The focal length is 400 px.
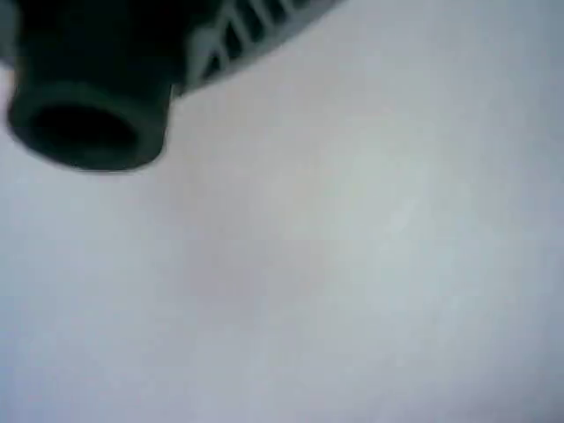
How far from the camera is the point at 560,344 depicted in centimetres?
19.2

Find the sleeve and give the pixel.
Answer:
[88, 97]
